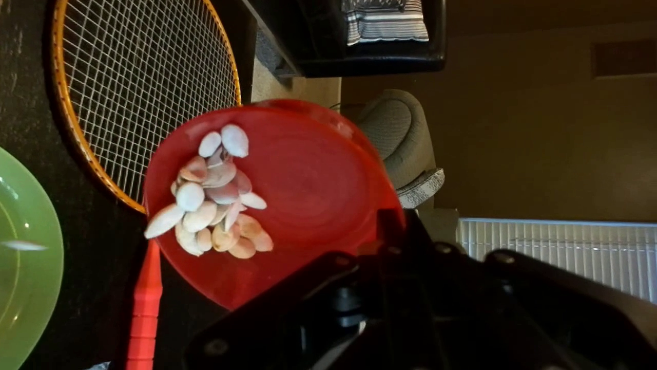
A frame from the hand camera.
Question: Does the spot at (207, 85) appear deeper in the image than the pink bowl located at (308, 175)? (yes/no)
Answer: yes

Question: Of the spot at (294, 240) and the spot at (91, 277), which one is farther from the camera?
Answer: the spot at (91, 277)

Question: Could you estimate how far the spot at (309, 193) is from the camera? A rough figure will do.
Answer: 194 mm

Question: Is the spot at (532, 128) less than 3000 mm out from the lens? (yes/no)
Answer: yes

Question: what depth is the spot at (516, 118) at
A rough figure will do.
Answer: 2403 mm

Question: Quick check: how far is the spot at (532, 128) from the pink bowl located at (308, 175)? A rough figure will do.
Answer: 2566 mm

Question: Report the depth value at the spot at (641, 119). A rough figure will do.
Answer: 2241 mm

